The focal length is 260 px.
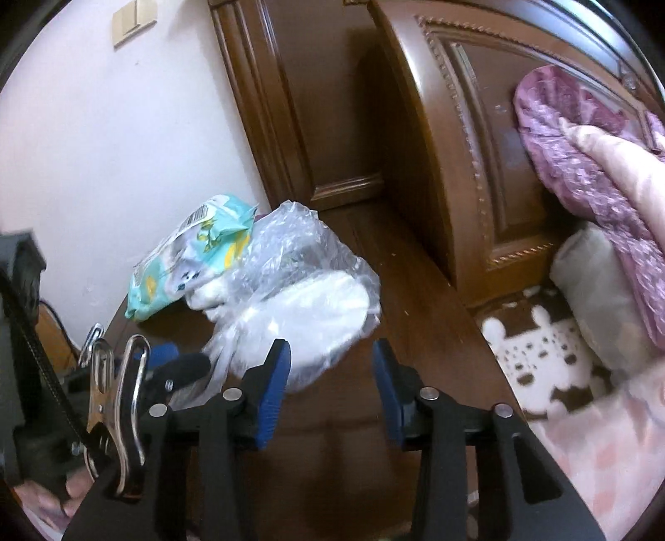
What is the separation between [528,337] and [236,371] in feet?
0.898

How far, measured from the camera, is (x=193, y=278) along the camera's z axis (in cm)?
21.3

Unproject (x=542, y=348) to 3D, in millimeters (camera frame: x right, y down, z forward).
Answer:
(213, 69, 188)

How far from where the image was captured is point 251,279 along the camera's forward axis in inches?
8.76

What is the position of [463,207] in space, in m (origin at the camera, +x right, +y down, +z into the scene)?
(0.114, -0.063, 0.197)

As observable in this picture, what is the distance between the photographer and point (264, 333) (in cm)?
17.7

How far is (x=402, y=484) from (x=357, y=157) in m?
0.364

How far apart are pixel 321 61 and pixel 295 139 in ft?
0.381

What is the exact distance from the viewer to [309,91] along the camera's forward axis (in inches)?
10.28

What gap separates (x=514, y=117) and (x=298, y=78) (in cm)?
25.8

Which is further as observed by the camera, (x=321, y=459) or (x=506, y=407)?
(x=321, y=459)

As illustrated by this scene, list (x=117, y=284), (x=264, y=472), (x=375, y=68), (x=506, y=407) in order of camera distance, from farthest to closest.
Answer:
(x=117, y=284) → (x=375, y=68) → (x=264, y=472) → (x=506, y=407)

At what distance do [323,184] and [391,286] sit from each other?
0.667 ft

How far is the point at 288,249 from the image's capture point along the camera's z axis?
0.764 feet

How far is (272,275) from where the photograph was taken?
0.732ft

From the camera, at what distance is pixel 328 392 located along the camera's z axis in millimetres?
156

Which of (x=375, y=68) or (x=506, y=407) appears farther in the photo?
(x=375, y=68)

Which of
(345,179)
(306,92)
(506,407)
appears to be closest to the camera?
(506,407)

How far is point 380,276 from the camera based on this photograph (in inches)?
9.17

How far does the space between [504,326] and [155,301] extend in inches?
14.21

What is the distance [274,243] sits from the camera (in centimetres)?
23.1

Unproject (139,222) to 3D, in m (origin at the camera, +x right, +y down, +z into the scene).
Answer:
(-0.354, -0.105, 0.357)

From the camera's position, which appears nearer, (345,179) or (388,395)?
(388,395)
